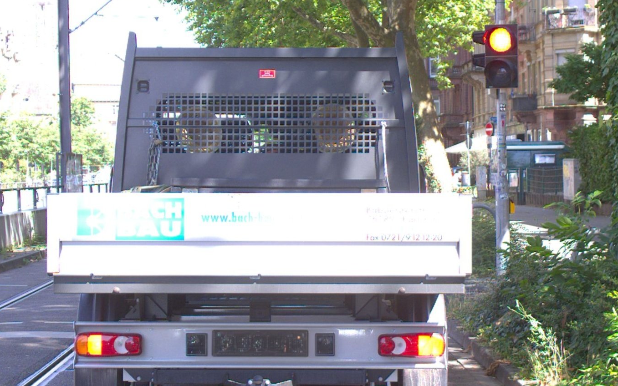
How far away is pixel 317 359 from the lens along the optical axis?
316 inches

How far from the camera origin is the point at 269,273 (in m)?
7.60

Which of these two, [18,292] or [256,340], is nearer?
[256,340]

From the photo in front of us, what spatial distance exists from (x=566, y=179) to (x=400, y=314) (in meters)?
45.5

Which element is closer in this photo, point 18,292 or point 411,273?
point 411,273

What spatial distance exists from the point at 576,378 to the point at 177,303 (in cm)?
310

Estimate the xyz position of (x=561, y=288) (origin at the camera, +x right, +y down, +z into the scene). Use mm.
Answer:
(1952, 736, 12081)

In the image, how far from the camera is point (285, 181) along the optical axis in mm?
10034

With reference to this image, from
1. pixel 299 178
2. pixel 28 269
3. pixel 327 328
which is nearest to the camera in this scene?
pixel 327 328

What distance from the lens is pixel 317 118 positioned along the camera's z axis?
10029 millimetres

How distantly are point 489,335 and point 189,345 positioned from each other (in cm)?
555

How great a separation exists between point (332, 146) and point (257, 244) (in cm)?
249

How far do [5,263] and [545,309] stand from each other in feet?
42.3

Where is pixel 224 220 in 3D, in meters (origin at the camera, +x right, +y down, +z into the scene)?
(-0.41, 0.13, 7.64)

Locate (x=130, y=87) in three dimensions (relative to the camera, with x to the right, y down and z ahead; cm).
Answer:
(-113, -66, 986)

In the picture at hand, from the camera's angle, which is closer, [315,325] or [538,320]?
[315,325]

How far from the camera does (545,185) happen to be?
6115 cm

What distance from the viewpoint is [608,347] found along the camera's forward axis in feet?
34.4

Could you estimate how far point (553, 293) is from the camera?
12841 mm

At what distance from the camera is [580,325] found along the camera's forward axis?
37.7 ft

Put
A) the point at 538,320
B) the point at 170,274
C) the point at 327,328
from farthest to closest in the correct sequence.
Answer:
the point at 538,320
the point at 327,328
the point at 170,274

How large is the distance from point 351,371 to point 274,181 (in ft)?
7.46

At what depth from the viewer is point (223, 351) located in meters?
8.03
